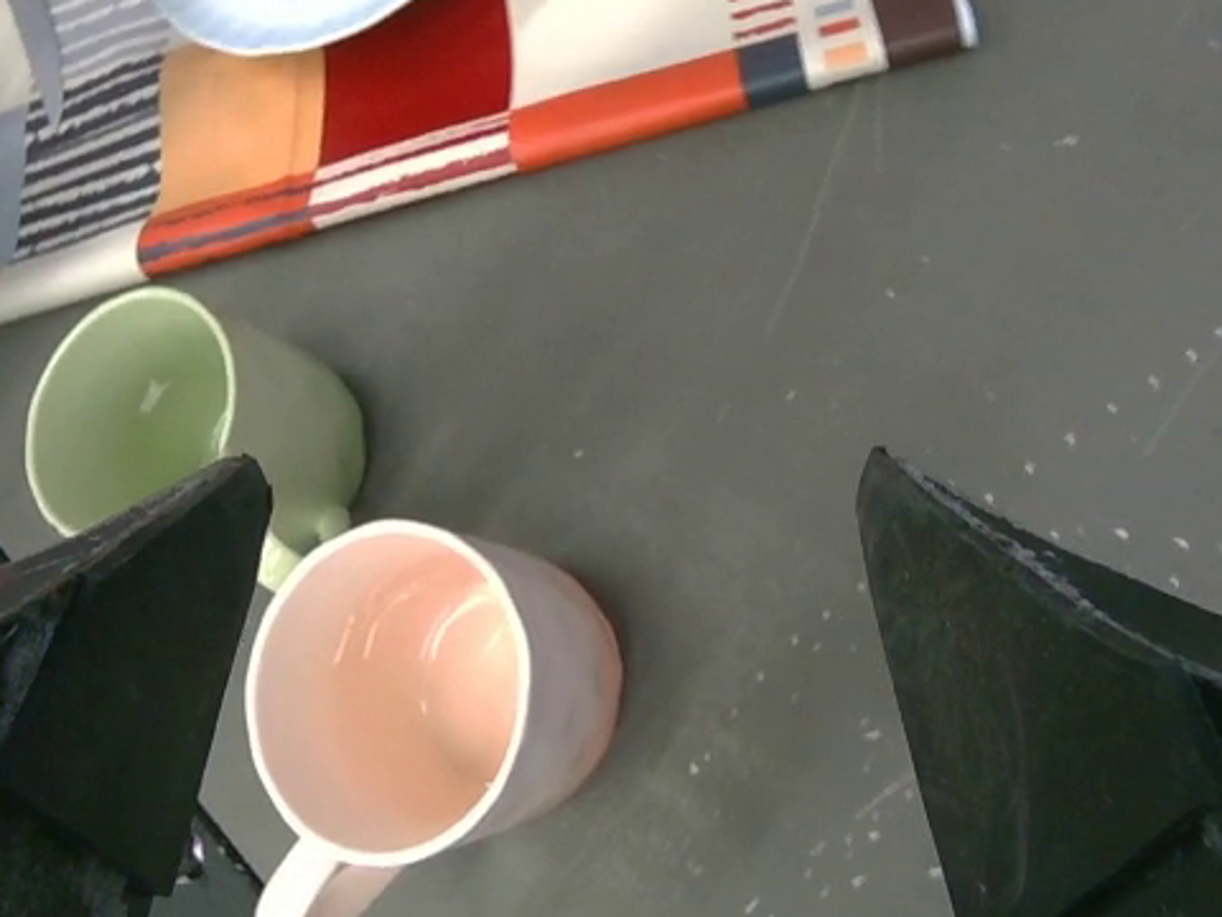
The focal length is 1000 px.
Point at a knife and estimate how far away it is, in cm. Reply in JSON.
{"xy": [31, 14], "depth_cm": 53.9}
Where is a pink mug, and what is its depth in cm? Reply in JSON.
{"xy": [431, 671], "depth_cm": 34.3}
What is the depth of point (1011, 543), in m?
0.108
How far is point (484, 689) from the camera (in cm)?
34.1
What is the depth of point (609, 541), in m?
0.347
